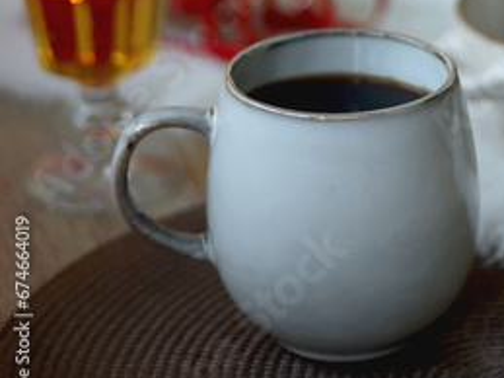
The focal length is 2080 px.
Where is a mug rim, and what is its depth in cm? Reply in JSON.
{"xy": [349, 34], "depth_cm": 80.1}
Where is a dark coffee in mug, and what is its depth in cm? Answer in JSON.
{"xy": [335, 94], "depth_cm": 79.2}
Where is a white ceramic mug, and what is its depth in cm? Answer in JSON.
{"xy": [331, 193], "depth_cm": 74.2}
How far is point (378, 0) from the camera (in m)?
1.114
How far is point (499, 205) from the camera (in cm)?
87.2
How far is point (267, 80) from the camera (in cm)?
79.2
